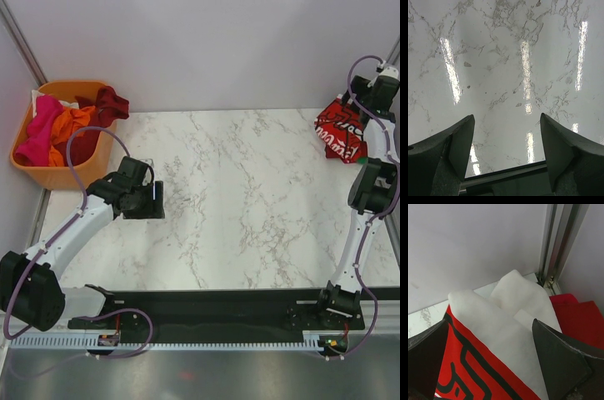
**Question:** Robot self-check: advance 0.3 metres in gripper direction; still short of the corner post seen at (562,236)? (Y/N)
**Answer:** N.

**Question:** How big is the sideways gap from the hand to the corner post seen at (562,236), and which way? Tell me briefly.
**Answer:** Maybe 0.092 metres right.

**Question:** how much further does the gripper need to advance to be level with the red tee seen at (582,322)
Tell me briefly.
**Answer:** Still 0.012 metres.

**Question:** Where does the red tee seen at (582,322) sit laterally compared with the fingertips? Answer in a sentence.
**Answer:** It's 0.099 metres right.

